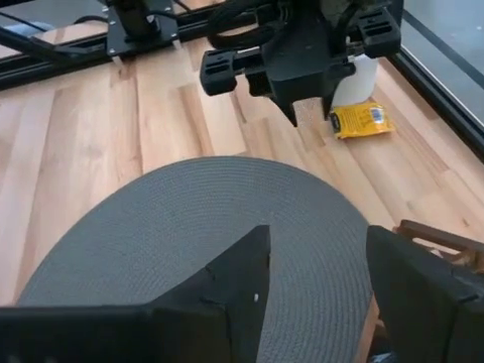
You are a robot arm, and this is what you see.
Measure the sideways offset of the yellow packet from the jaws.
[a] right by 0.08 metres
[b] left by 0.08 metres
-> a
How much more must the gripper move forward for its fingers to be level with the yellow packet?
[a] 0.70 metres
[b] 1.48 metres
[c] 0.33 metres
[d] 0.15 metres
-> c
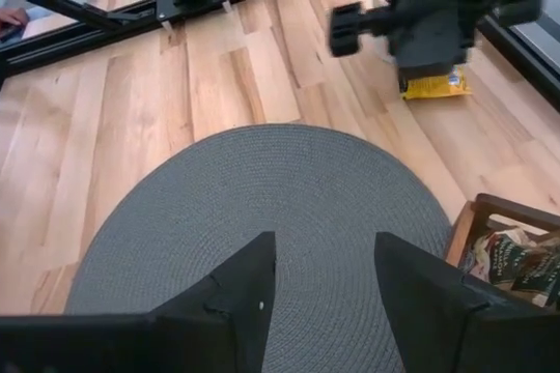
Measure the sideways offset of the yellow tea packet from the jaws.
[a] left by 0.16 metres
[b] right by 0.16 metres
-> b
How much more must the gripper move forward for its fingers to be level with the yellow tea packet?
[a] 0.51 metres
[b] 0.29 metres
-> b
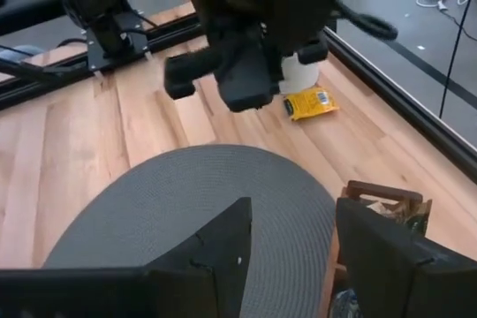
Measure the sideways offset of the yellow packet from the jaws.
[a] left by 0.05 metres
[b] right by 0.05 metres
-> b
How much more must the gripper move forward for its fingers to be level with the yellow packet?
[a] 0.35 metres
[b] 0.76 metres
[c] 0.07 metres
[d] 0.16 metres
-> a
